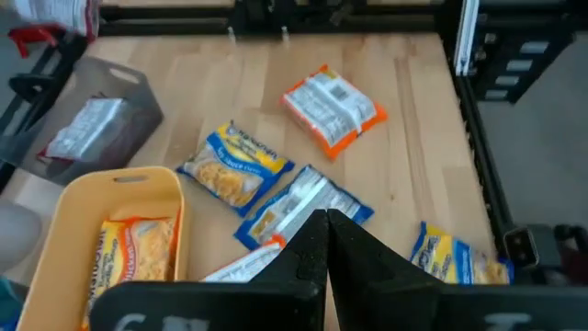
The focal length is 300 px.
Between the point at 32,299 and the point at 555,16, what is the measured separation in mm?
905

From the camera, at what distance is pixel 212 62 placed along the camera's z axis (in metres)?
0.58

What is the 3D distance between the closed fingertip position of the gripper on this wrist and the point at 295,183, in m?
0.30

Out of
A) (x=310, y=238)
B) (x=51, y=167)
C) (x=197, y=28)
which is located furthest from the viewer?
(x=197, y=28)

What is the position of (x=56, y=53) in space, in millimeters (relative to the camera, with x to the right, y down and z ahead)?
(-477, -228, 584)

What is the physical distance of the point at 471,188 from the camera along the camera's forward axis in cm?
42.2

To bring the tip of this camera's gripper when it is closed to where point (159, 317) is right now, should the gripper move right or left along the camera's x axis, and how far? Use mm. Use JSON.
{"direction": "left", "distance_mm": 27}

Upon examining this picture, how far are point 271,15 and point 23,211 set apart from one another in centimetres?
51.4

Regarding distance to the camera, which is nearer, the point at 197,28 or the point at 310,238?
the point at 310,238

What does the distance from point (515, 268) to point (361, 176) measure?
0.21 meters

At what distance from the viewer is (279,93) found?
20.75 inches

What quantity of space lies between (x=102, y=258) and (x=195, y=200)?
0.13 meters

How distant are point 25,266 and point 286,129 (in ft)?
1.35

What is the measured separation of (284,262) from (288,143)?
0.41 metres

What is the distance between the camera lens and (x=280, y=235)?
1.218ft

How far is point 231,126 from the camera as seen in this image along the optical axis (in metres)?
0.46

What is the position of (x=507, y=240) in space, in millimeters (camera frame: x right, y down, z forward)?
(259, 88, 362)

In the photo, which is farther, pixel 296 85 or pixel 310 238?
pixel 296 85

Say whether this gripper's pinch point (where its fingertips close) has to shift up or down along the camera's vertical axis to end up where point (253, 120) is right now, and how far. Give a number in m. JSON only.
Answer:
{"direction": "up", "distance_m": 0.099}

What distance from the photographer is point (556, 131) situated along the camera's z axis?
1358mm

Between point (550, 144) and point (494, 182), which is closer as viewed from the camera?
point (494, 182)

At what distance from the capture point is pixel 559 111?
1408mm

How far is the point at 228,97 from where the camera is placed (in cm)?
52.9

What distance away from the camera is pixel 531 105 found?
144.2 cm

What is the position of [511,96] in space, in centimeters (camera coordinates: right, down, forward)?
(50.1, -17.0, 68.8)

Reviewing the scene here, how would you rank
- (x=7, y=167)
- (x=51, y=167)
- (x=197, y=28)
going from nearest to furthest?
1. (x=51, y=167)
2. (x=7, y=167)
3. (x=197, y=28)

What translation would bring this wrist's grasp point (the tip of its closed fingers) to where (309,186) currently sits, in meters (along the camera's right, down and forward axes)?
(0.006, 0.004, 0.291)
